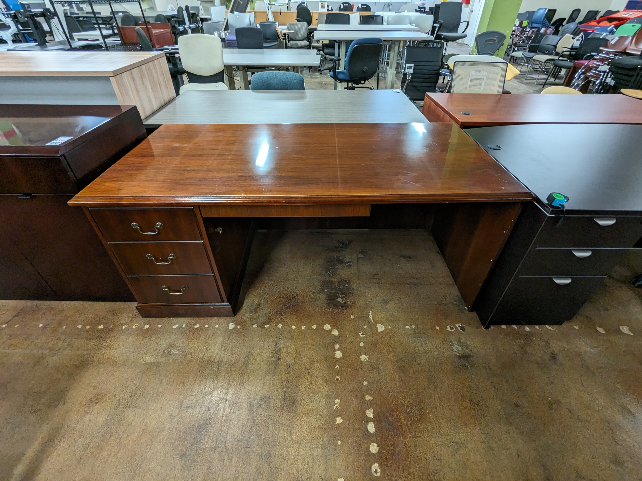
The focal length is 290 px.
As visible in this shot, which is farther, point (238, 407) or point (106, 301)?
point (106, 301)

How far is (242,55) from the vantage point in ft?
11.5

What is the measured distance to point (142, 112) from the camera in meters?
1.75

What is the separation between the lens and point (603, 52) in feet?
12.1

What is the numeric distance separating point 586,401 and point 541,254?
0.63 meters

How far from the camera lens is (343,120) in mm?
1815

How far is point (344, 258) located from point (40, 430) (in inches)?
61.3

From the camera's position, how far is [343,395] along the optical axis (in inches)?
47.2

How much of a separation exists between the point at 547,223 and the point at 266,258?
1.45 meters

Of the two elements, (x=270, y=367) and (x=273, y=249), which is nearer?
(x=270, y=367)

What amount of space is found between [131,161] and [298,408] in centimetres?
123

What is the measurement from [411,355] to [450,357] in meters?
0.17

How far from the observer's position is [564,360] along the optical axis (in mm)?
1312

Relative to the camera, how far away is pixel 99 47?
3410 millimetres

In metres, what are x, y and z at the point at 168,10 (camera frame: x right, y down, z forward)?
(-3.61, -5.47, 6.95)

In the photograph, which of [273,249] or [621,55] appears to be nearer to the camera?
[273,249]

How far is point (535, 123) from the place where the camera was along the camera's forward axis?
1.66m

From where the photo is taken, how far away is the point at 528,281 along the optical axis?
1230 millimetres

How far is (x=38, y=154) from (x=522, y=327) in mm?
2177

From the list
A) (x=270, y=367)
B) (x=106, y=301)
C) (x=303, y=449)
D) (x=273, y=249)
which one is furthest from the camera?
(x=273, y=249)

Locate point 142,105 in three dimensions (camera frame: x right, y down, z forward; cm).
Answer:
(-107, -81, 175)

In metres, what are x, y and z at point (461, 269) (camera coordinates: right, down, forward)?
(0.77, 0.16, 1.59)

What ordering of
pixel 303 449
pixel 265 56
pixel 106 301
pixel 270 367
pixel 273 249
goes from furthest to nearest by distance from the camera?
1. pixel 265 56
2. pixel 273 249
3. pixel 106 301
4. pixel 270 367
5. pixel 303 449
